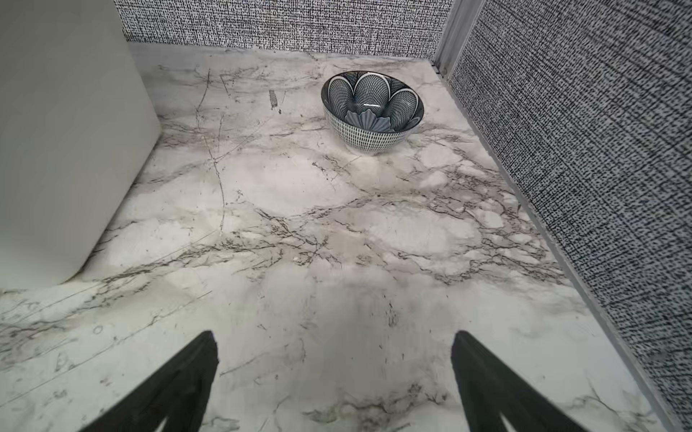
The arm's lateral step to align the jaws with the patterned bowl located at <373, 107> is 53 millimeters to the right.
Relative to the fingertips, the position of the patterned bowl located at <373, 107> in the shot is higher.
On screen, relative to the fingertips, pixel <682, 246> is higher.
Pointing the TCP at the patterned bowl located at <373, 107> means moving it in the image up.
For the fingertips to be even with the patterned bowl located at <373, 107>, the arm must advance 273 millimeters.
